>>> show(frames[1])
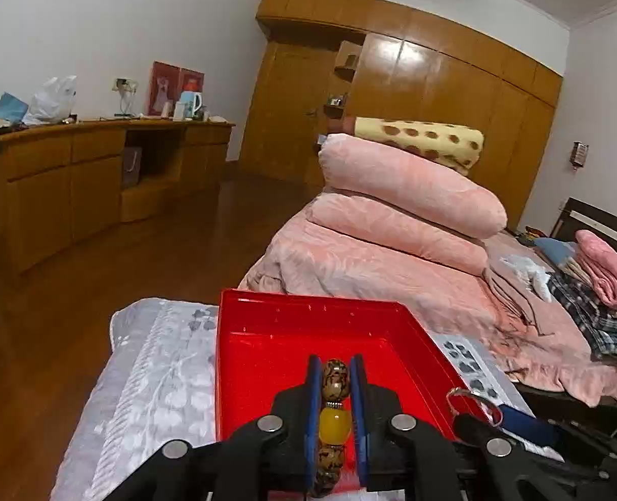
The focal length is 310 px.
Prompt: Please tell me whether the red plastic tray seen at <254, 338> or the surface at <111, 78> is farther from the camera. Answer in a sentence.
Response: Seen from the camera, of the red plastic tray seen at <254, 338> and the surface at <111, 78> the further one is the surface at <111, 78>.

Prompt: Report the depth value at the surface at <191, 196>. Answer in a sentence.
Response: Measured from the camera, the surface at <191, 196> is 2395 millimetres away.

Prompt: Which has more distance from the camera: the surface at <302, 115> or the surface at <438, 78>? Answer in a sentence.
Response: Of the surface at <438, 78> and the surface at <302, 115>, the camera is farther from the surface at <302, 115>.

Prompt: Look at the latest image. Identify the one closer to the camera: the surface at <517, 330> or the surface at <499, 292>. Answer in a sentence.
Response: Weighing the surface at <517, 330> against the surface at <499, 292> for camera distance, the nearer is the surface at <517, 330>.

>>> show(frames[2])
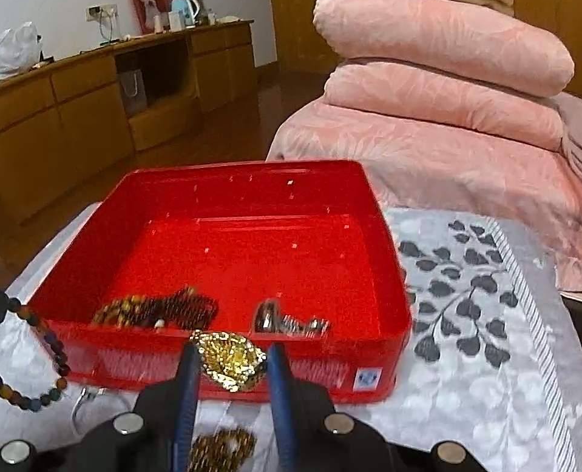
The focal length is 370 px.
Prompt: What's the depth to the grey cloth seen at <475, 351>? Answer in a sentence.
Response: In this image, the depth of the grey cloth seen at <475, 351> is roughly 250 millimetres.

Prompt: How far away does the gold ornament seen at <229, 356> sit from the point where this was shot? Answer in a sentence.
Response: Measured from the camera, the gold ornament seen at <229, 356> is 123 millimetres away.

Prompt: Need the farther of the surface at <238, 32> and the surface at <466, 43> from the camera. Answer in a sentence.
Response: Of the surface at <238, 32> and the surface at <466, 43>, the one farther from the camera is the surface at <238, 32>.

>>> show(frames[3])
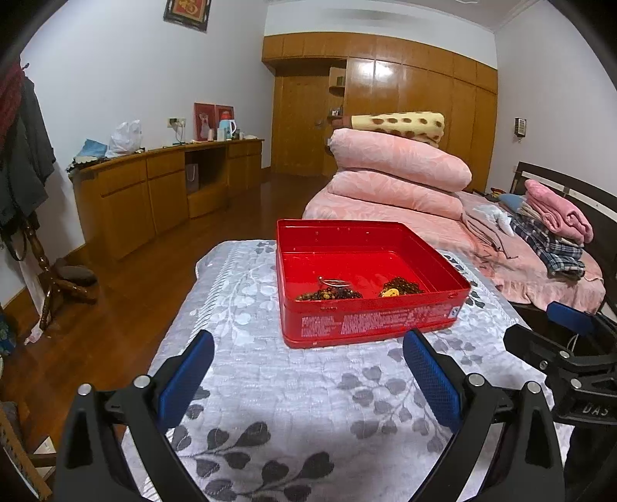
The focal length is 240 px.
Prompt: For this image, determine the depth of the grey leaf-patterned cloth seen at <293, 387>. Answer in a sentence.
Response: Along the camera's viewing axis, the grey leaf-patterned cloth seen at <293, 387> is 209 millimetres out.

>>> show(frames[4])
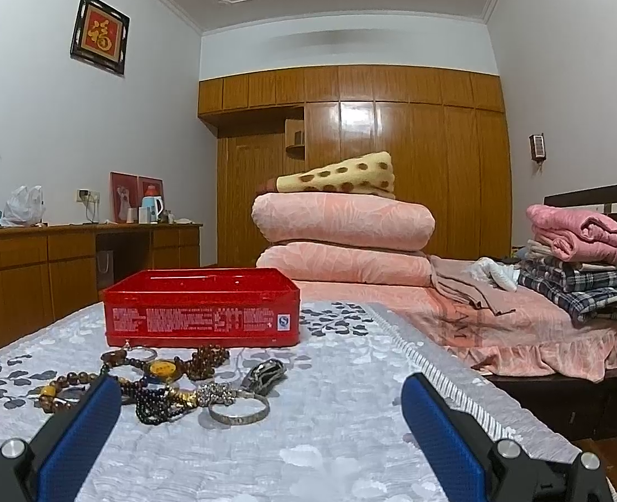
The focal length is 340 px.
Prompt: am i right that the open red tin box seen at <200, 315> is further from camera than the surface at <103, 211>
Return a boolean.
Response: false

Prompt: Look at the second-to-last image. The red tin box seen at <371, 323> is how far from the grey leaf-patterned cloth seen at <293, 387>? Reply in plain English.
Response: Straight-line distance, the grey leaf-patterned cloth seen at <293, 387> to the red tin box seen at <371, 323>: 107 millimetres.

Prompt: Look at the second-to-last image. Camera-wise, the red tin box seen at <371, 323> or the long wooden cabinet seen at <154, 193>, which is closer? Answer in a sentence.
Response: Checking the red tin box seen at <371, 323> against the long wooden cabinet seen at <154, 193>, the one with less depth is the red tin box.

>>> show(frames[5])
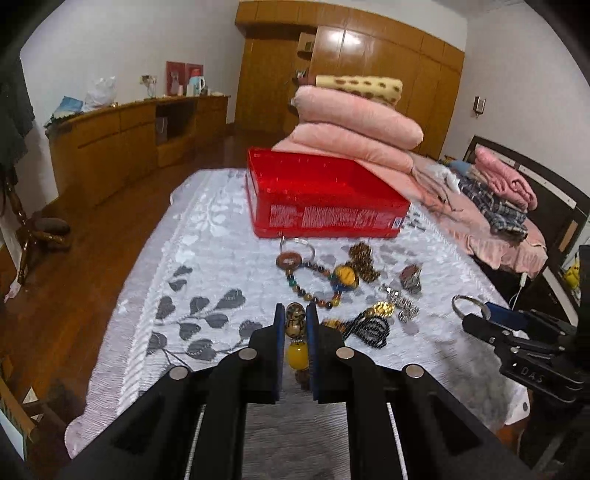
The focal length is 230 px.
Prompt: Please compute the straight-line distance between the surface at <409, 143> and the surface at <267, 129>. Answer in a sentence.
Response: The vector from the surface at <409, 143> to the surface at <267, 129> has a length of 3237 millimetres.

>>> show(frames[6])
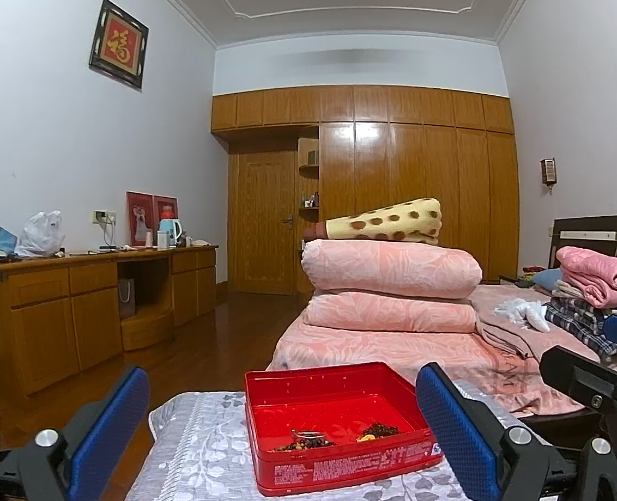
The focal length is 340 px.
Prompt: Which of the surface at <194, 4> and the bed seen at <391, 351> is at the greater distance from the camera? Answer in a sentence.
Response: Of the surface at <194, 4> and the bed seen at <391, 351>, the one sitting further away is the surface at <194, 4>.

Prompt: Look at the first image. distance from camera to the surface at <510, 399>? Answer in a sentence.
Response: The distance between the lens and the surface at <510, 399> is 350 millimetres.

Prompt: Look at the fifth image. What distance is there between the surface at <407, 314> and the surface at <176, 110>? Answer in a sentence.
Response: The distance separating the surface at <407, 314> and the surface at <176, 110> is roughly 2433 millimetres.

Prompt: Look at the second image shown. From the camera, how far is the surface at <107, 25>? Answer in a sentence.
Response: The surface at <107, 25> lies at roughly 1860 millimetres from the camera.

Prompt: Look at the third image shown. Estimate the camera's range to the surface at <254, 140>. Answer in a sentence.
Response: The surface at <254, 140> sits 2391 millimetres from the camera.

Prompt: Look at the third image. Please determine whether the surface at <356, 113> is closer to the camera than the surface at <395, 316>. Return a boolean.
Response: false

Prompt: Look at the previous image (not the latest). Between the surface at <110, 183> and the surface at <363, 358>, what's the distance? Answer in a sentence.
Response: The surface at <110, 183> and the surface at <363, 358> sit about 1700 millimetres from each other.

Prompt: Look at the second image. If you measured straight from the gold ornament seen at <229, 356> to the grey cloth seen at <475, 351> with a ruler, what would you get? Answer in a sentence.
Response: A string stretched from the gold ornament seen at <229, 356> to the grey cloth seen at <475, 351> would measure 212 millimetres.

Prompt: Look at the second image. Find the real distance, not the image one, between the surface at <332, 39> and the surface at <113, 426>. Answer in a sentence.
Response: A string stretched from the surface at <332, 39> to the surface at <113, 426> would measure 958 millimetres.

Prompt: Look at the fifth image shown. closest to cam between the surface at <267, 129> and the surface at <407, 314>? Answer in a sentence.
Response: Out of the surface at <267, 129> and the surface at <407, 314>, closest to the camera is the surface at <407, 314>.

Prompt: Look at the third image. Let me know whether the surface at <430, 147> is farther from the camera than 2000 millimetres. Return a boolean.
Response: false

